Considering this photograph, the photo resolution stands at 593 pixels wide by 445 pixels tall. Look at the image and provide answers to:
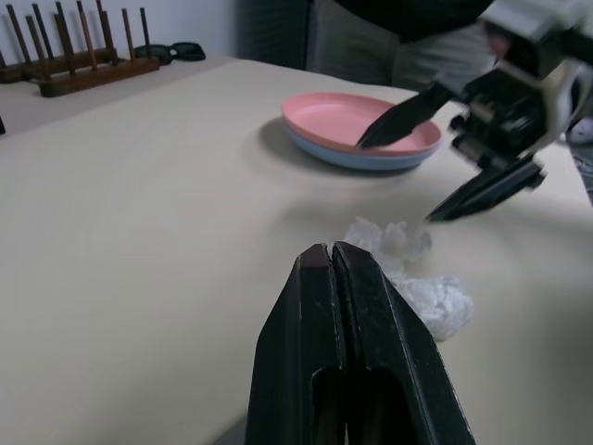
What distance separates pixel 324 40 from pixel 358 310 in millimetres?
929

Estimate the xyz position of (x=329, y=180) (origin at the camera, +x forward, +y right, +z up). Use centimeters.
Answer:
(37.4, 3.1, 4.6)

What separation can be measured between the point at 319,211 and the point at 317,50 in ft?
2.326

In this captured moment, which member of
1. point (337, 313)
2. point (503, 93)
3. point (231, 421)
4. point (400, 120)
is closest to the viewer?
point (337, 313)

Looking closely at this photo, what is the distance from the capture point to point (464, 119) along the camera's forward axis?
26.6 centimetres

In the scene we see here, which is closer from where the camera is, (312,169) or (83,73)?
(312,169)

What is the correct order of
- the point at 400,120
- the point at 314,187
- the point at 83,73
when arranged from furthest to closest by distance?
1. the point at 83,73
2. the point at 314,187
3. the point at 400,120

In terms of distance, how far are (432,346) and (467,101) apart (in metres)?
0.237

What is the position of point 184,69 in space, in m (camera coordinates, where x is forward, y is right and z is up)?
(0.701, -0.221, 0.301)

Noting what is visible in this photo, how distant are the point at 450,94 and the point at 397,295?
0.239 m

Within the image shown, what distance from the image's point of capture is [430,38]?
0.779m

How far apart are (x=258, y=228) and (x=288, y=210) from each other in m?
0.038

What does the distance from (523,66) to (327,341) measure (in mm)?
239

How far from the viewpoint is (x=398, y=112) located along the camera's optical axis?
27.9cm

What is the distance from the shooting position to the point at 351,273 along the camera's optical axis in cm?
7.5

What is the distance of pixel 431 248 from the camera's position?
0.290 m

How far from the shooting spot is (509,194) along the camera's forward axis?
0.820 ft

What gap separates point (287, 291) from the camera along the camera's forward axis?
7.3cm

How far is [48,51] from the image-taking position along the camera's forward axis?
609 mm

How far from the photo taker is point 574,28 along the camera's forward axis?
0.195 meters

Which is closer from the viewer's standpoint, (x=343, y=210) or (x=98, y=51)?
(x=343, y=210)

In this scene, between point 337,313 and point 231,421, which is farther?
point 231,421

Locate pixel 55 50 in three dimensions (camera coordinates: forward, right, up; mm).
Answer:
(624, -425, 305)
